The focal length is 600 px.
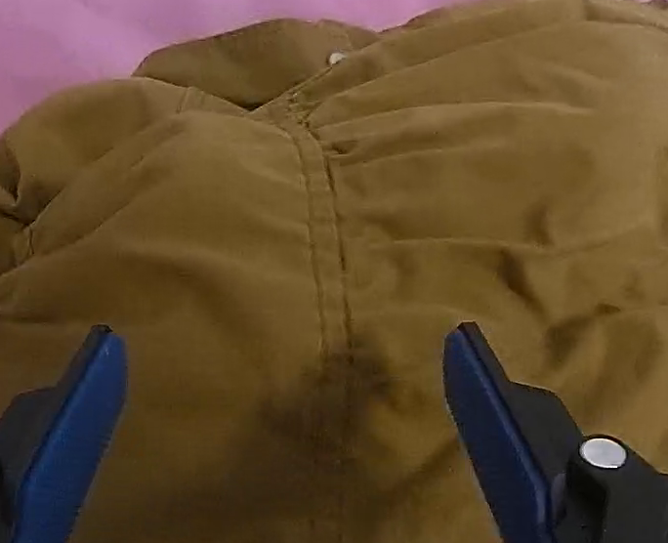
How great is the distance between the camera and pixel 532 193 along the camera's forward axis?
0.573ft

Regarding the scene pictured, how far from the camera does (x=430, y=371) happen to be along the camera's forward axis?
0.481ft

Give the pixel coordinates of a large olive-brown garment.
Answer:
(383,255)

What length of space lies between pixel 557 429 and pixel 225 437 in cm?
8.2

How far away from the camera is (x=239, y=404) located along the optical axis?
14.1 cm

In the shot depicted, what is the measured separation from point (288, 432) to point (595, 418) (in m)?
0.084

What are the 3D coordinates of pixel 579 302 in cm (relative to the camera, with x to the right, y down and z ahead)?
(7.2, 1.1, 16.8)

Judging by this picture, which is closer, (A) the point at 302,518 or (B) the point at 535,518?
(B) the point at 535,518

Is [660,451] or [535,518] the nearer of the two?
[535,518]

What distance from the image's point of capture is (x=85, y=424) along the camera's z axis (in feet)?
0.303

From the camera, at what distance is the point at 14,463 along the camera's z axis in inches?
2.86

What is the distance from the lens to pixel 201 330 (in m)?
0.144

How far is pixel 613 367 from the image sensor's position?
162 millimetres

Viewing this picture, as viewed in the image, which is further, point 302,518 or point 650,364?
point 650,364

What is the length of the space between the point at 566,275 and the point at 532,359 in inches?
1.08

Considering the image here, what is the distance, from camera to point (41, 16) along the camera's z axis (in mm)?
289

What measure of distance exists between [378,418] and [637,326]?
8.6 centimetres

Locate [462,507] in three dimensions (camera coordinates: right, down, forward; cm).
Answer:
(3.1, 5.6, 13.3)
